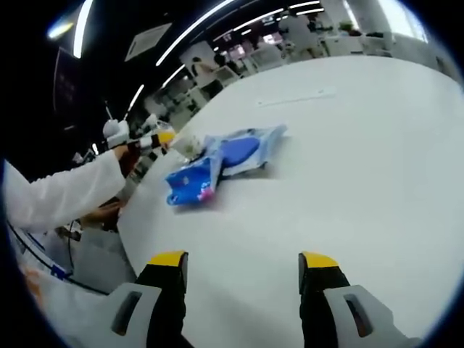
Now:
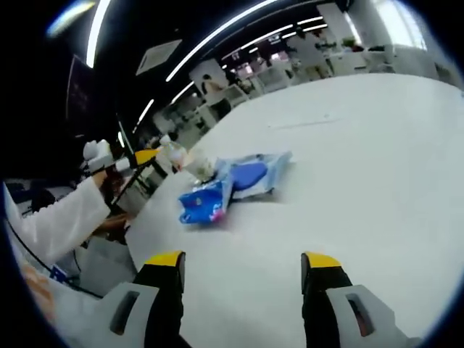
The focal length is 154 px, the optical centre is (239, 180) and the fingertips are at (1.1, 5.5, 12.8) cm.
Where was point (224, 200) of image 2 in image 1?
[213, 177]
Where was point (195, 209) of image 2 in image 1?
[182, 189]
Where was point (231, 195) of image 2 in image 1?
[220, 172]
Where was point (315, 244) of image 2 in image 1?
[310, 225]
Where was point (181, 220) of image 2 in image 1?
[169, 202]
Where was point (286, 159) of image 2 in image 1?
[279, 133]
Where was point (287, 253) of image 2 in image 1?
[282, 234]
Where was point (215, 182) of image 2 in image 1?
[203, 159]
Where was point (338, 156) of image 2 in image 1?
[334, 130]
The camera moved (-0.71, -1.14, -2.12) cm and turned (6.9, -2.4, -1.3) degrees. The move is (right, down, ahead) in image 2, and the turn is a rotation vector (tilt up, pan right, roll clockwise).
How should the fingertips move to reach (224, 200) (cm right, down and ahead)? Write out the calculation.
In image 1: (213, 177)
Lens distortion: small
With the camera's turn undone = (213, 177) rotated by (-6.9, 2.4, 1.3) degrees = (219, 195)
Parallax in x = 219 − 224 = -5 px, too small to triangulate
Estimated depth ≈ 27.7 cm
Right of the camera = (x − centre x) × depth ÷ focal length = (224 − 239) × 27.7 ÷ 154 = -2.7 cm
Down from the camera = (y − centre y) × depth ÷ focal length = (200 − 180) × 27.7 ÷ 154 = 3.6 cm
Offset = (right, down, depth) − fingertips = (-2.7, 3.6, 27.7) − (1.1, 5.5, 12.8) = (-3.8, -1.9, 14.9) cm
Would closing now pinch that exact spot? no
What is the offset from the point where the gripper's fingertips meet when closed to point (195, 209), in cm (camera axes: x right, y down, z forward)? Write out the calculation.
In image 1: (182, 189)
Lens distortion: small
With the camera's turn undone = (182, 189) rotated by (-6.9, 2.4, 1.3) degrees = (188, 206)
Parallax in x = 188 − 195 = -7 px, too small to triangulate
Estimated depth ≈ 31.8 cm
Right of the camera ≈ -9.5 cm
Down from the camera ≈ 6.2 cm
Offset = (right, down, depth) − fingertips = (-9.5, 6.2, 31.8) − (1.1, 5.5, 12.8) = (-10.6, 0.7, 19.0) cm
Would closing now pinch that exact spot? no
